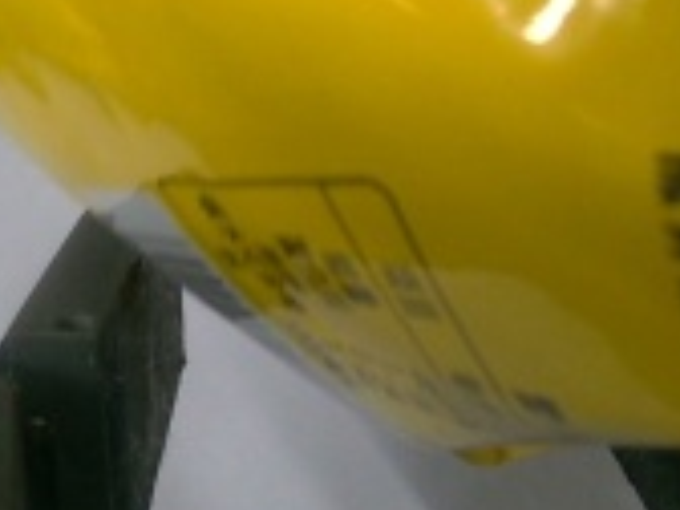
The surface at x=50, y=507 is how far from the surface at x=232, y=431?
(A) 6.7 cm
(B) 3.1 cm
A

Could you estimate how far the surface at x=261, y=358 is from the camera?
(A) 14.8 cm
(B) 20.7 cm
A

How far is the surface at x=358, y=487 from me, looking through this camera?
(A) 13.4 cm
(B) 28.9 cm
A

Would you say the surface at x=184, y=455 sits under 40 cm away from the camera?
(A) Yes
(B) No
A

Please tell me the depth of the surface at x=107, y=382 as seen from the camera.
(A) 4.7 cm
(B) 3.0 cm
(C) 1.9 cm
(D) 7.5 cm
D

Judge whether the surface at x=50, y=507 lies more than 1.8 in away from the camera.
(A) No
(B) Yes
B

